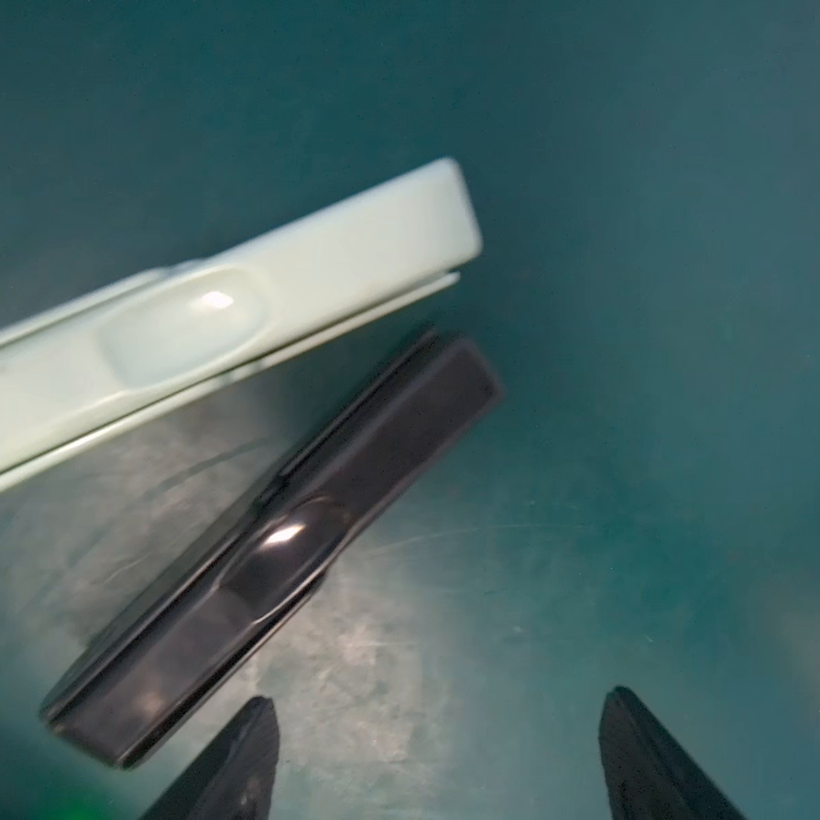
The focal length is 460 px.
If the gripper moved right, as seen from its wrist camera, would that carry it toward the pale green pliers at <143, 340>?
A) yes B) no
B) no

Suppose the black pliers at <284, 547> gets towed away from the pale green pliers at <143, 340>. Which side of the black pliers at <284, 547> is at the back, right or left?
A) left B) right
A) left

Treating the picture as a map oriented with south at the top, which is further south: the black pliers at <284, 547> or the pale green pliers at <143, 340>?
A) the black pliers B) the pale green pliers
B) the pale green pliers

